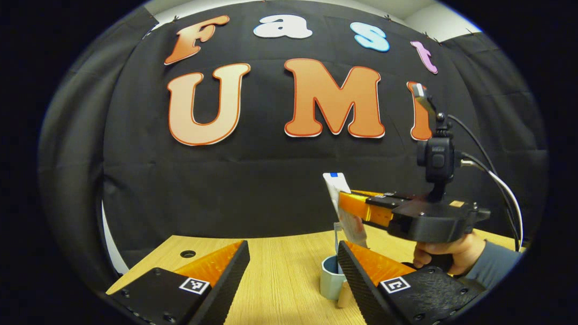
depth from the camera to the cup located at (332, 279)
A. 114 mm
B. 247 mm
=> B
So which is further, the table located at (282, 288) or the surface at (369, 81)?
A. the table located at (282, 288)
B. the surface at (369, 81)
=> B
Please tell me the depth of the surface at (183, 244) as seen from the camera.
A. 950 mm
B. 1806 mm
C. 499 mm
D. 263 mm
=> C
